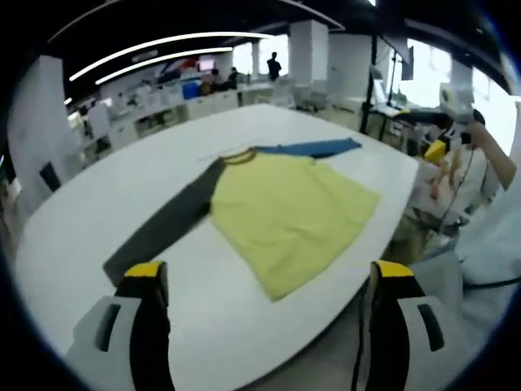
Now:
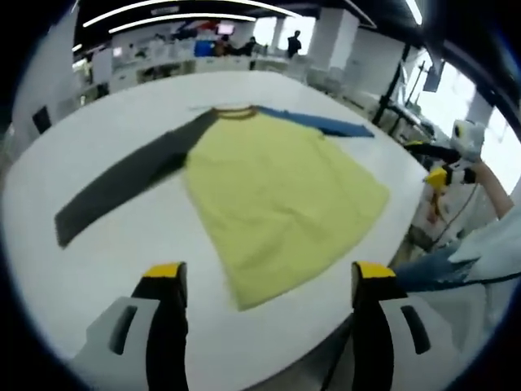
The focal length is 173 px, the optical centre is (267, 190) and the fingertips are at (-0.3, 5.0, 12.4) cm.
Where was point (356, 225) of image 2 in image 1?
[350, 229]
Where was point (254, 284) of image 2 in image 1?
[279, 283]
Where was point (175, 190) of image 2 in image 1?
[209, 231]
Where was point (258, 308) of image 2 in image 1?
[285, 298]
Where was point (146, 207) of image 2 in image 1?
[189, 247]
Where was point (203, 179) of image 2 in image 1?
[228, 220]
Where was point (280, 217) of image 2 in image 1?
[290, 235]
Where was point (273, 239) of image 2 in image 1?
[288, 251]
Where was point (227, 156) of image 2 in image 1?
[242, 198]
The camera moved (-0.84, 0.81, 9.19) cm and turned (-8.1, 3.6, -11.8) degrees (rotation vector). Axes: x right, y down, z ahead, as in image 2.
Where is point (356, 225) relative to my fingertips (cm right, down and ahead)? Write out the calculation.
In image 1: (350, 229)
Lens distortion: significant, but it mostly cancels in the depth
With the camera's turn undone = (350, 229) rotated by (8.1, -3.6, 11.8) degrees = (328, 218)
Parallax in x = 328 - 356 = -28 px
Pixels from centre = 328 - 267 = 61 px
Depth = (focal length × move right - pixels from centre × move ahead) / parallax = (173 × (-0.84) - 61 × 9.19) / (-28) = (-145.32 - 560.59) / (-28) = -705.91 / (-28) = 25.2 cm
Right of the camera ≈ 14.6 cm
Down from the camera ≈ 5.7 cm
Offset = (right, down, depth) - fingertips = (14.6, 5.7, 25.2) - (-0.3, 5.0, 12.4) = (14.9, 0.7, 12.8) cm
Between the fingers? no
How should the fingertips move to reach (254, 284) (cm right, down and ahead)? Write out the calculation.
In image 1: (279, 283)
Lens distortion: too large to triangulate
Depth by eye ≈ 16.6 cm
Right of the camera ≈ -1.4 cm
Down from the camera ≈ 10.1 cm
Offset = (right, down, depth) - fingertips = (-1.4, 10.1, 16.6) - (-0.3, 5.0, 12.4) = (-1.1, 5.1, 4.2) cm
Between the fingers? no
